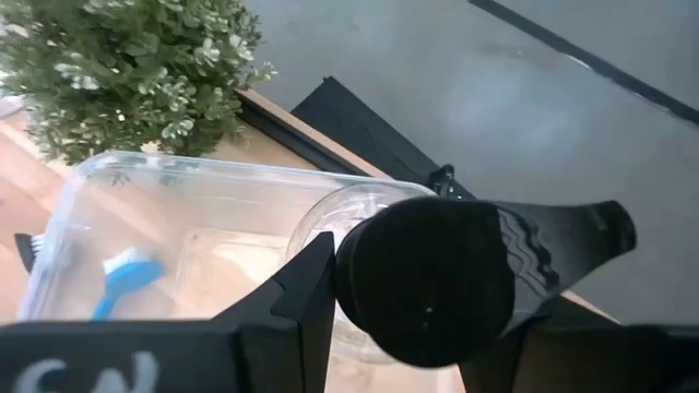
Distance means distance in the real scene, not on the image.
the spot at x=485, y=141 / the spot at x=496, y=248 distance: 1.45 meters
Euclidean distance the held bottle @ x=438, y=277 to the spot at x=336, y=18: 1.64 meters
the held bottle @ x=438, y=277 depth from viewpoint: 0.06 meters
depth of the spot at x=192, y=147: 0.27 meters
